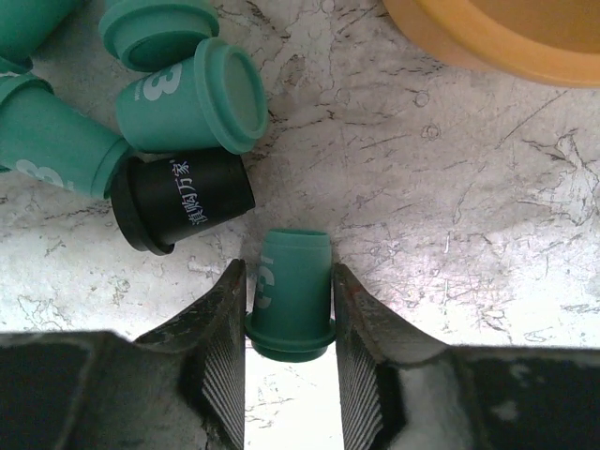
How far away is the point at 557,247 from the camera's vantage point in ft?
0.470

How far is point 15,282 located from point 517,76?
20.4cm

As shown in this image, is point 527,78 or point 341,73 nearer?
point 527,78

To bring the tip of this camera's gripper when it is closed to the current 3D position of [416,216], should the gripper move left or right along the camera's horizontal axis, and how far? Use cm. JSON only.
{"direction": "right", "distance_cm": 5.2}

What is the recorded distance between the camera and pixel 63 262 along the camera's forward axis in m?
0.161

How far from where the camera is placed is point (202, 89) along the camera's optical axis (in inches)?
4.12

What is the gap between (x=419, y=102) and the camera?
0.133 meters

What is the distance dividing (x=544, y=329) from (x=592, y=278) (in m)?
0.028

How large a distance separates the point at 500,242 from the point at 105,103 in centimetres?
16.4

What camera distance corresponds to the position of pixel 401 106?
0.440 feet

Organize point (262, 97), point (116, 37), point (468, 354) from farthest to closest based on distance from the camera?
point (262, 97)
point (116, 37)
point (468, 354)

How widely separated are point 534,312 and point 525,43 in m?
0.123

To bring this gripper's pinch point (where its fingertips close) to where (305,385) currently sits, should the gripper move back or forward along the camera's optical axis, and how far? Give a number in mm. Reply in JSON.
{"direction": "forward", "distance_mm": 19}

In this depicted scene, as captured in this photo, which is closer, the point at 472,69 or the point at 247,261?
the point at 472,69

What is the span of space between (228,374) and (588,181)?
144 mm

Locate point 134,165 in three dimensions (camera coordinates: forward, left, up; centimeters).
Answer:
(12.5, 5.6, 2.1)

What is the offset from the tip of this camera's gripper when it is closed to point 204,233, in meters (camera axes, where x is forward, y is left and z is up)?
(0.003, 0.033, 0.015)

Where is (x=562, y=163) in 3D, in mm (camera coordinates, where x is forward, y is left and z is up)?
(135, -98, 23)

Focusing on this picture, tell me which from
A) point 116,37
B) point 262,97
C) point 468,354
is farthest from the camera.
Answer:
point 262,97

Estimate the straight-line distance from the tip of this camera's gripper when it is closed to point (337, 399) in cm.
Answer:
7.0

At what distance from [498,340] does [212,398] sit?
0.446 ft

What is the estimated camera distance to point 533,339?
0.154 metres

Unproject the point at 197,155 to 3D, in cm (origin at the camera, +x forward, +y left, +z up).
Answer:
(12.2, 3.4, 2.4)

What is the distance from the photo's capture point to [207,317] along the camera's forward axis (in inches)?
3.50

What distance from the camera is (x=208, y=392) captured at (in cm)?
6.4

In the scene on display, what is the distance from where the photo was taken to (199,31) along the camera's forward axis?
110mm

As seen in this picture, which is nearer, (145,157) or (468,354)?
(468,354)
